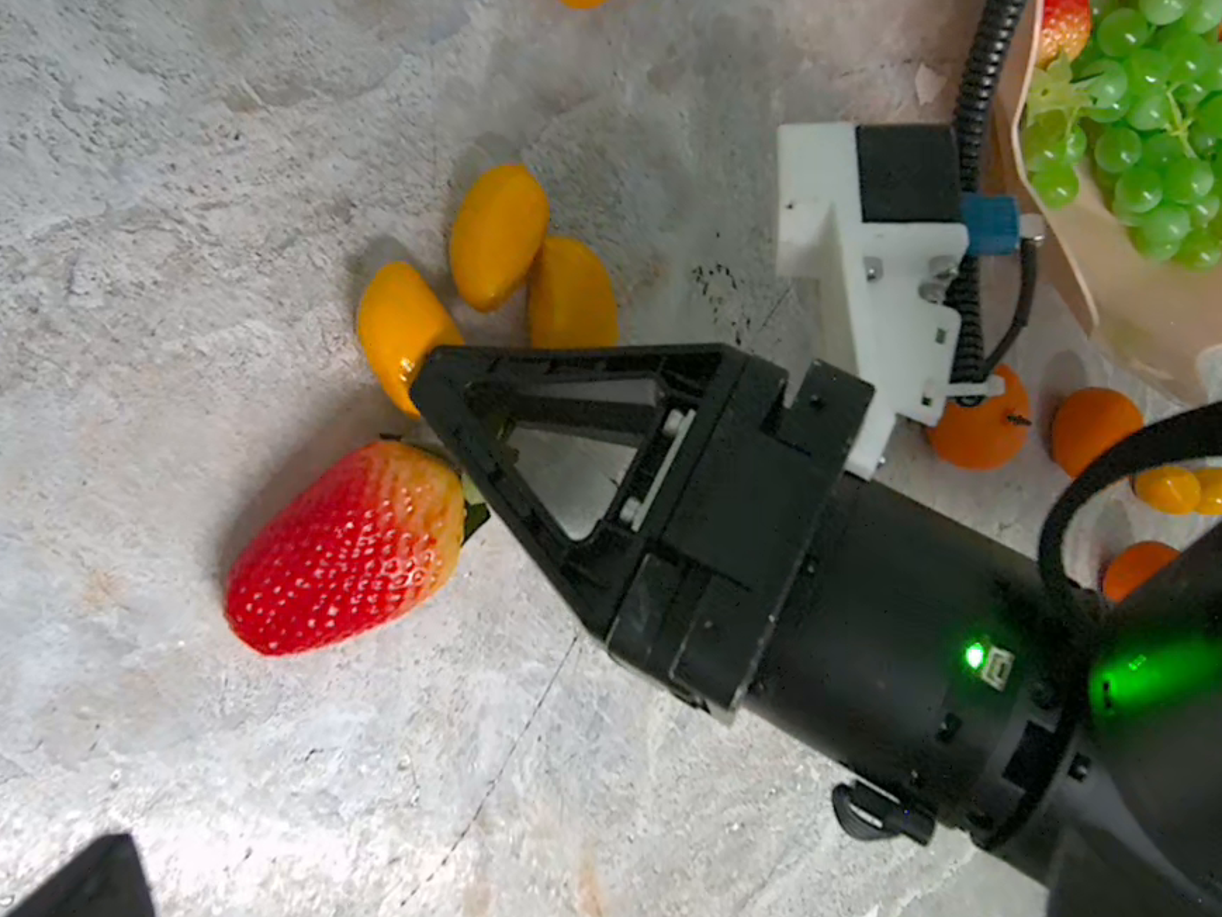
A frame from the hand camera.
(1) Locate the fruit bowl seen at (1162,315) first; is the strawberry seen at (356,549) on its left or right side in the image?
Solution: left
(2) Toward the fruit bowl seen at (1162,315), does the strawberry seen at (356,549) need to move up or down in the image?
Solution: up
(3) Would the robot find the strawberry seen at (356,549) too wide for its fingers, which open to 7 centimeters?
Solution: no
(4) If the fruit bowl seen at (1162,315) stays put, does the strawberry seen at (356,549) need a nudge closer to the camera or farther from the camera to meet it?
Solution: farther
